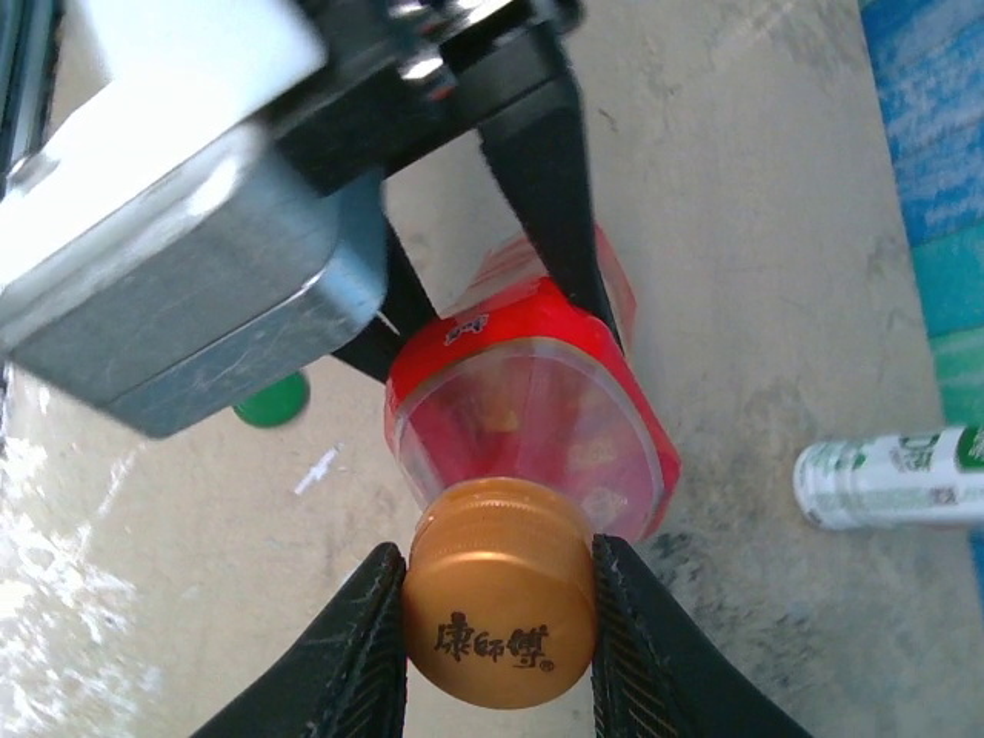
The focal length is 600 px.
If a point cloud filter discards everything nearer than a cutoff distance, which of the small white scrap at x=323, y=468 or the orange cap at x=500, y=623 could survive while the other is cut?
The small white scrap.

If I poke the left side of the small white scrap at x=323, y=468, as seen in the image, does it move closer to the orange cap at x=500, y=623?
Yes.

To centre the small white scrap at x=323, y=468 in view, should the wrist camera pan right or left?
Left.

